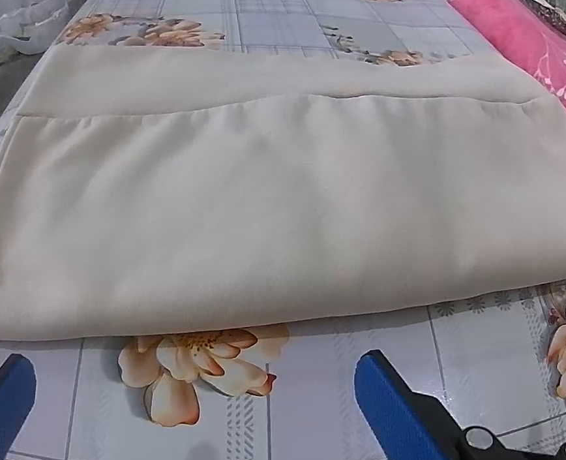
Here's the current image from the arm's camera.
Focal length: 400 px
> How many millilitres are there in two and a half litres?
2,500 millilitres
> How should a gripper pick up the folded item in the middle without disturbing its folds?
It should pinch all the layers together at a folded edge and lift slowly.
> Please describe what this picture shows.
A folded piece of cream fabric lies on a flower-patterned covering, with the blue and black tips of a gripper visible at the bottom and something pink at the upper right.
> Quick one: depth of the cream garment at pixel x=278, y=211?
0.204 m
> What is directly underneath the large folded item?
A flower-patterned covering
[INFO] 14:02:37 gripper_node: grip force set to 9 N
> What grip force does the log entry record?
The log entry records a grip force of 9 N.
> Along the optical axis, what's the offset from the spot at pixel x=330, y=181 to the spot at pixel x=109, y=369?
-0.032 m
